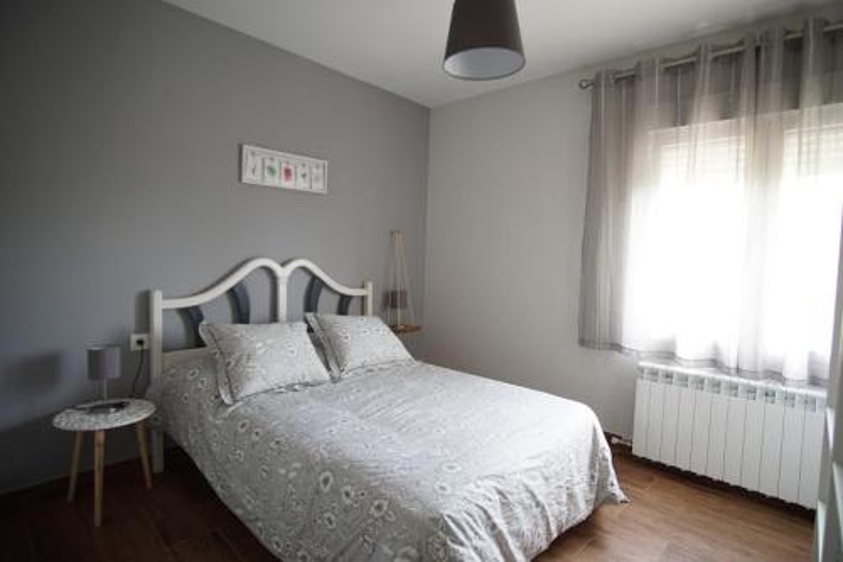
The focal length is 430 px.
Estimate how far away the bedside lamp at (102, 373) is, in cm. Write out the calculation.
Edges: (105, 345), (109, 411)
Physical size ≈ 31.4 cm
Size in the image = sqrt((109 - 105)^2 + (411 - 345)^2) = 66 px
Distance from the camera = focal length * physical size / size in the image = 430 * 31.4 / 66 = 204.6 cm
